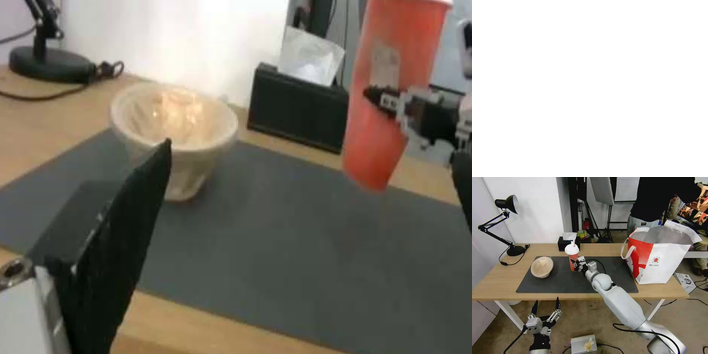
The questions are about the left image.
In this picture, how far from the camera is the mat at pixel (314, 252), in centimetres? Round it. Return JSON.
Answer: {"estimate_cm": 39}
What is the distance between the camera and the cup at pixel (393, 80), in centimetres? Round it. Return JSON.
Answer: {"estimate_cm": 37}
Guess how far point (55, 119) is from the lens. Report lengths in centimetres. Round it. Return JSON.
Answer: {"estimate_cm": 57}
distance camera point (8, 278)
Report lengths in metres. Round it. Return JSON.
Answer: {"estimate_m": 0.08}
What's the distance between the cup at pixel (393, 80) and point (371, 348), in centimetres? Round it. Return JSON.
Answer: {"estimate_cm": 21}
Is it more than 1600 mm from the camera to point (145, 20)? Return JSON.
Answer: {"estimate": false}
